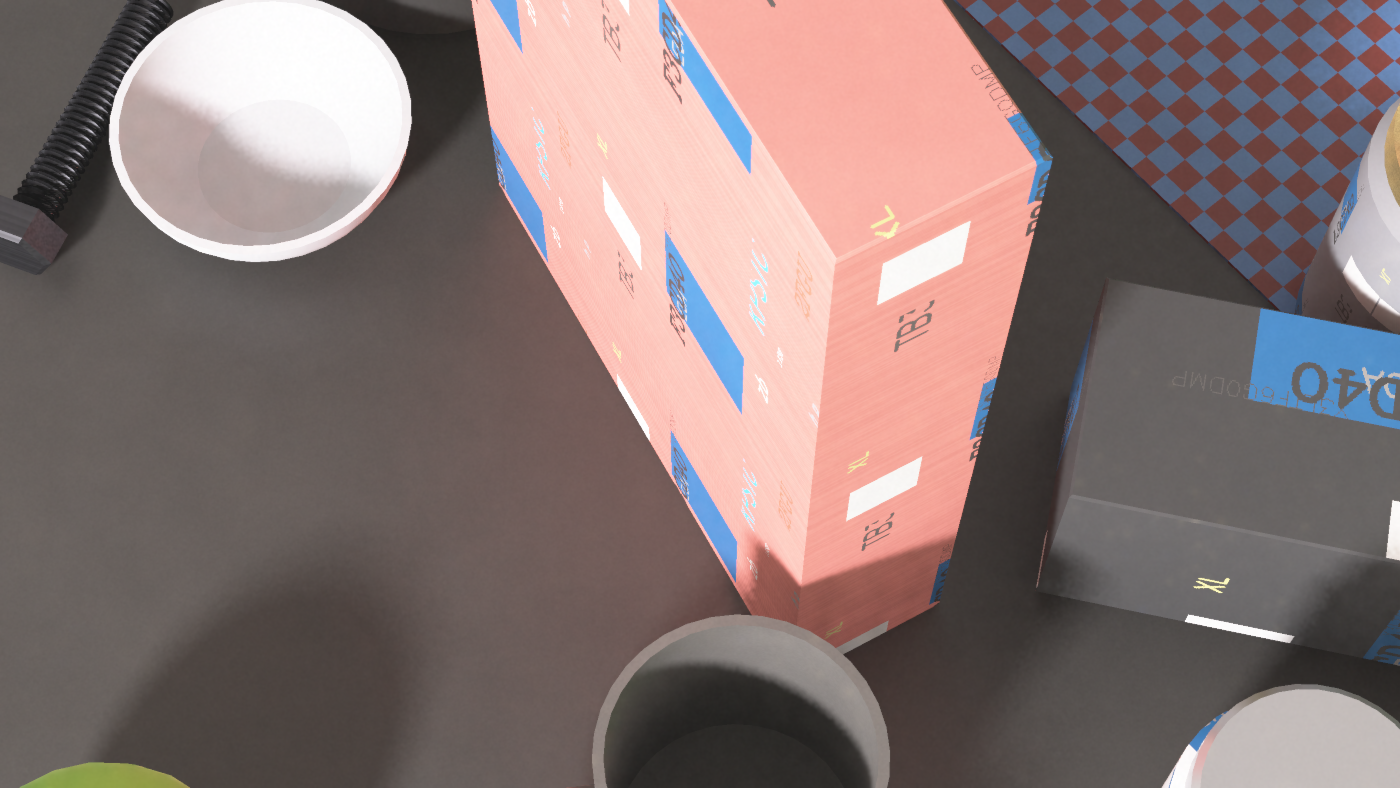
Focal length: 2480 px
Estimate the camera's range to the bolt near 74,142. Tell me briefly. 811mm, roughly.
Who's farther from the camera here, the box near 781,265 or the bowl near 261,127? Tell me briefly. That would be the bowl.
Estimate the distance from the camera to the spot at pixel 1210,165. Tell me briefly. 826mm from the camera.
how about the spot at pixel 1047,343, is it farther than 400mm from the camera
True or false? true
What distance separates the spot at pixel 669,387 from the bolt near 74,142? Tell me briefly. ~232mm
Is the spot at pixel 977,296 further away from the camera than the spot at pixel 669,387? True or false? false
